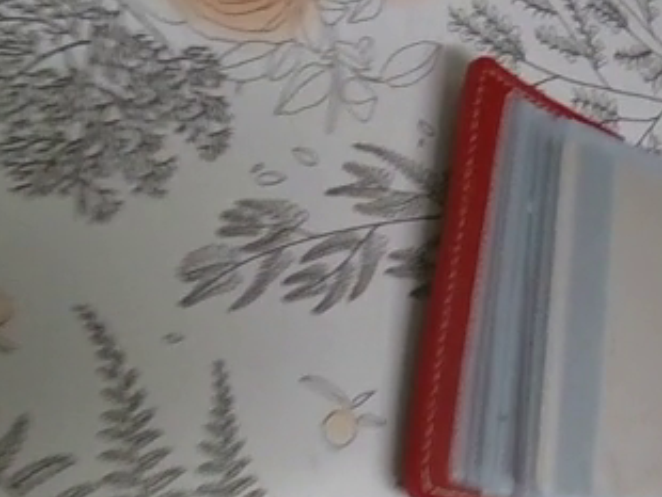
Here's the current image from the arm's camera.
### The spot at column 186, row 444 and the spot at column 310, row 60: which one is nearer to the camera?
spot at column 186, row 444

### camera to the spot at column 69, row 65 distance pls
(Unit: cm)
15.7

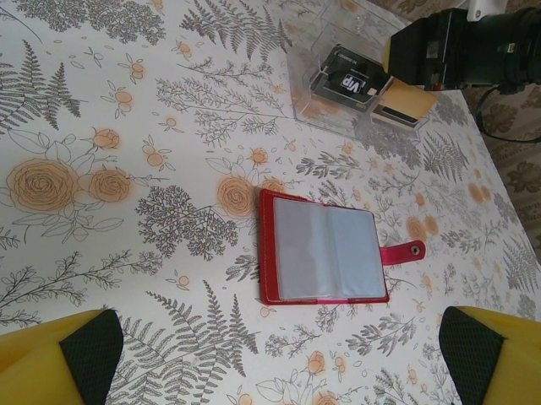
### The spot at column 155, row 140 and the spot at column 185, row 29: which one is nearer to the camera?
spot at column 155, row 140

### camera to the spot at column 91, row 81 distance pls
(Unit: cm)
26.7

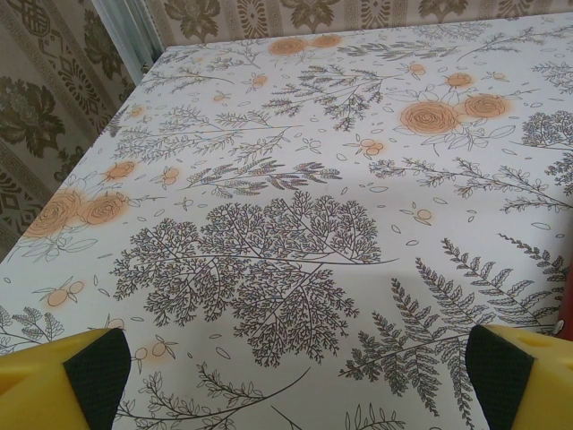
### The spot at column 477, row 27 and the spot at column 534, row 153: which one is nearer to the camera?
spot at column 534, row 153

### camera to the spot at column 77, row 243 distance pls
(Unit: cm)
22.6

